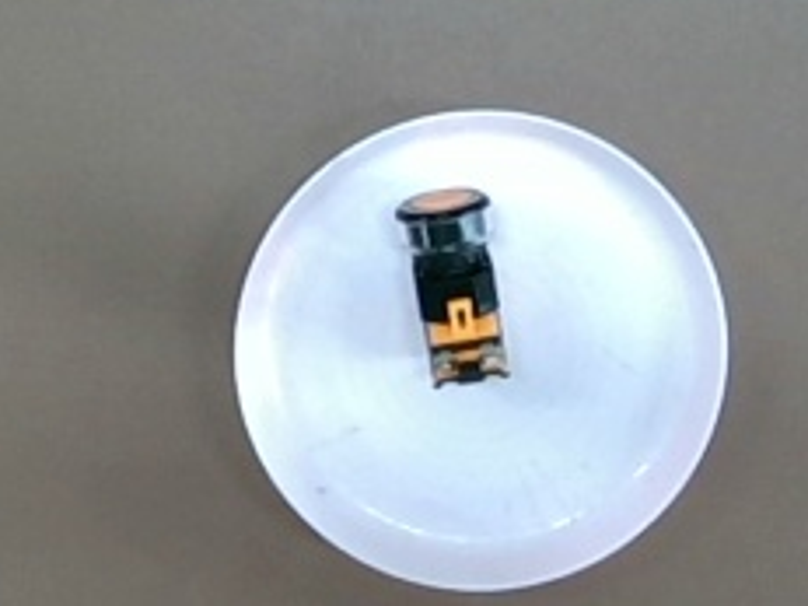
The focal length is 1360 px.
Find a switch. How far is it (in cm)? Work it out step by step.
Location: (456, 288)
Opposite edges: (440, 190), (462, 381)
Span in pixels = √((462 - 440)² + (381 - 190)²) = 192 px
True span ≈ 7.0 cm
Depth = focal length · true span / span in pixels = 1360 · 7.0 / 192 = 49.6 cm
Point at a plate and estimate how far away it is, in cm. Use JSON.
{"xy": [571, 464], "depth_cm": 53.2}
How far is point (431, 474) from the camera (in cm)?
53.7
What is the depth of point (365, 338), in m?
0.528
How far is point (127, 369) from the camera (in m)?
0.540
